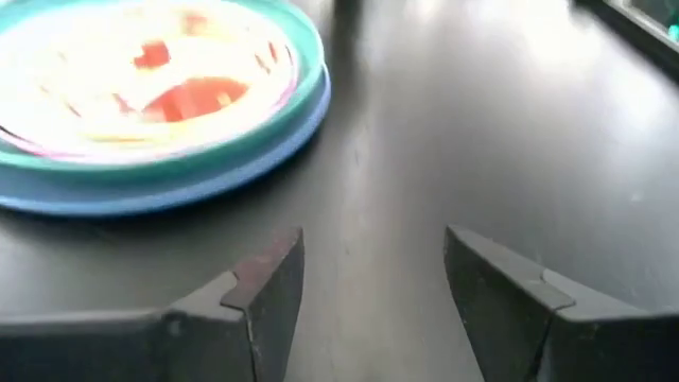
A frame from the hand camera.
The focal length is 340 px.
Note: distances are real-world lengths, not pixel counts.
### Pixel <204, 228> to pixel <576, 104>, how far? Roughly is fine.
About 0.34 m

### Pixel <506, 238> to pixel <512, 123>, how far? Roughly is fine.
About 0.13 m

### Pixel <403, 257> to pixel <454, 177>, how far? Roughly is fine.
About 0.08 m

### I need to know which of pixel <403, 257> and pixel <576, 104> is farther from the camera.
Pixel <576, 104>

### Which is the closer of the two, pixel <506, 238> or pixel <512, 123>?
Pixel <506, 238>

